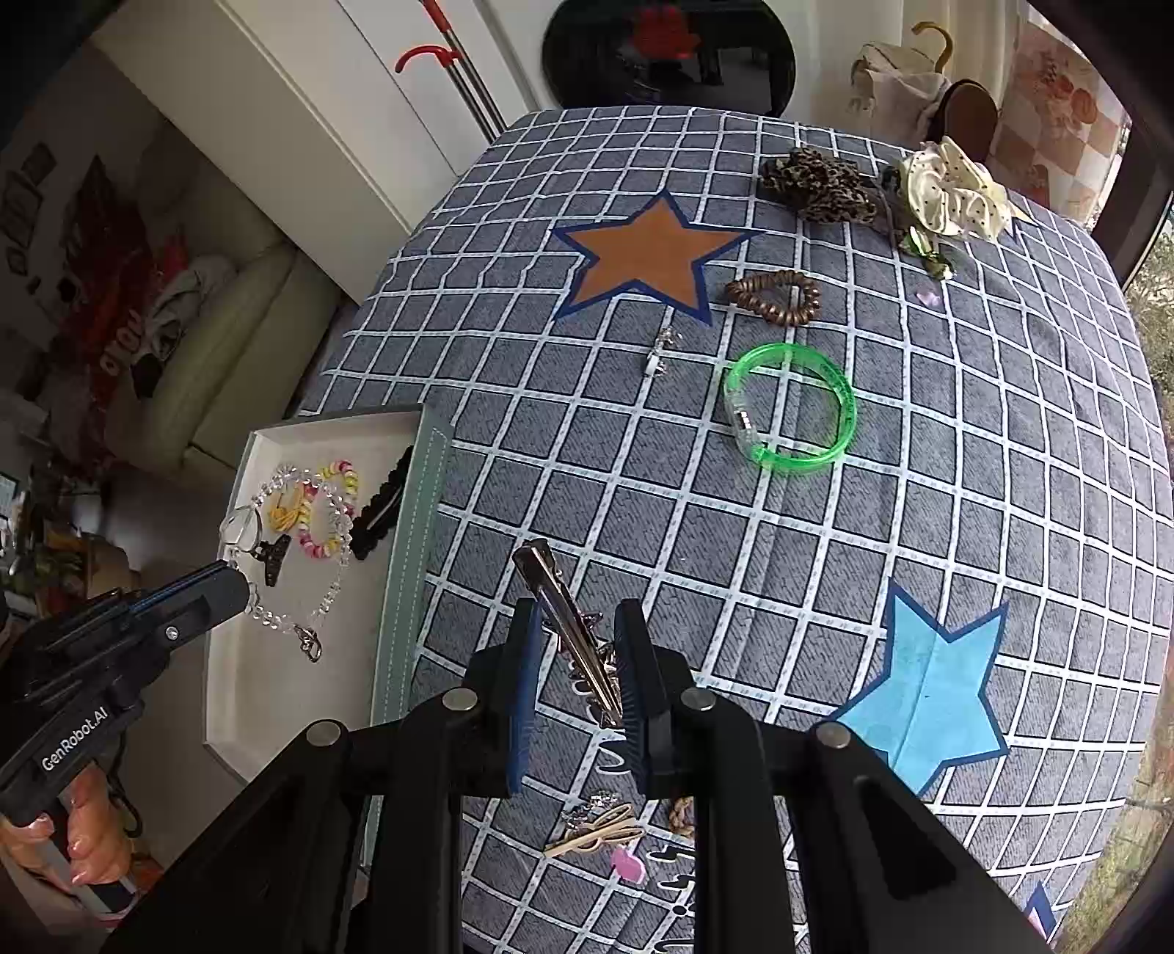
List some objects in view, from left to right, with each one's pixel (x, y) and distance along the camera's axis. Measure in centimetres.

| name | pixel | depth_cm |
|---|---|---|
| shallow white box | [261, 691] | 28.0 |
| black hair clip | [272, 555] | 30.1 |
| colorful bead bracelet | [343, 468] | 30.3 |
| black hair clip | [379, 515] | 28.1 |
| pink heart hair clip | [630, 868] | 17.9 |
| brown bead bracelet | [742, 292] | 24.2 |
| leopard print scrunchie | [819, 188] | 23.7 |

